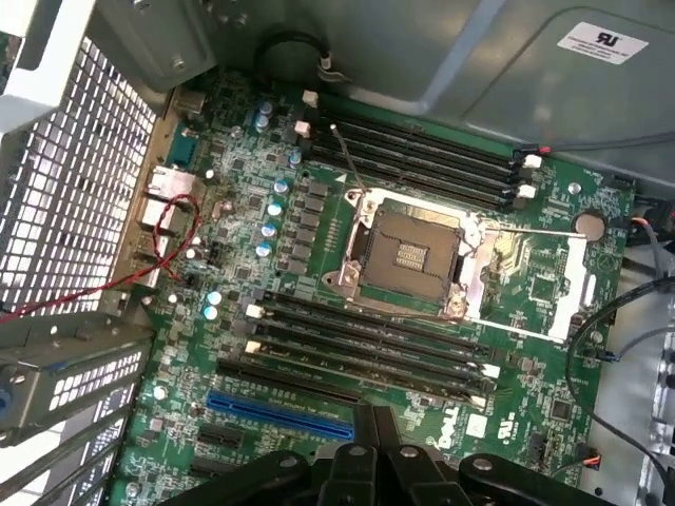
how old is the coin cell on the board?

Can't tell its age from a photo.

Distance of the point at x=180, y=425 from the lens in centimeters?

Approximately 25.1 cm.

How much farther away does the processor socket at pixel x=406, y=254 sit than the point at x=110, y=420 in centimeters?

Approximately 4.8 cm.

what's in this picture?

A black gripper reaching over a green motherboard inside an open metal computer case, with an empty-looking processor socket, memory slots and some loose cables.

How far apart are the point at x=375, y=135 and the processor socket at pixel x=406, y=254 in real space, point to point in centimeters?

Approximately 8.0 cm.

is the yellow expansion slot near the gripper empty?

There's no yellow slot there; it's blue.

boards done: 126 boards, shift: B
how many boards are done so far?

126 boards

